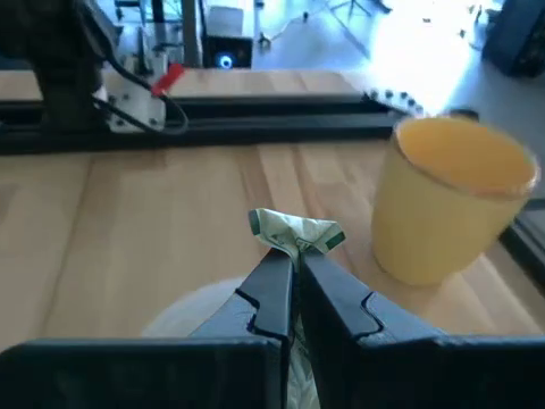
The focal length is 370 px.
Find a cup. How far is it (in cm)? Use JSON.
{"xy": [429, 185], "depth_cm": 20.5}
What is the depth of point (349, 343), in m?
0.07
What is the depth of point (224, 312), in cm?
6.8
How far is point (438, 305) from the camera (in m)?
0.26
